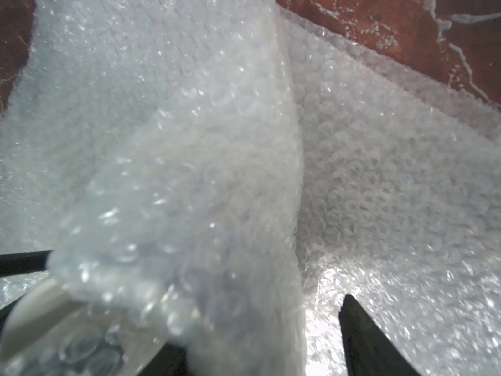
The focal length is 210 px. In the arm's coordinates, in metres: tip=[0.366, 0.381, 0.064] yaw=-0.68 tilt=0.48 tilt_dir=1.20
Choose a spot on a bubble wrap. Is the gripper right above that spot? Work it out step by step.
Bubble wrap: at (436, 229)
Going straight down, the gripper lands at: (289, 266)
Error right in the image ≈ 0.087 m
Error up in the image ≈ 0.027 m
Image right, in the arm's axes = (cos(yaw), sin(yaw)) = (cos(-0.68), sin(-0.68)) = (0.778, -0.629)
Image up, in the arm's axes = (-sin(yaw), cos(yaw)) = (0.629, 0.778)
Move = error right × image right + error up × image up = 0.087 × (0.778, -0.629) + 0.027 × (0.629, 0.778) = (0.085, -0.034) m
Target = tip + move = (0.366, 0.381) + (0.085, -0.034) = (0.451, 0.347) m
Length of the move = √(0.085² + (-0.034)²) = 0.092 m
Lined up (within 0.02 m)? 0.092 ≥ 0.02, so no
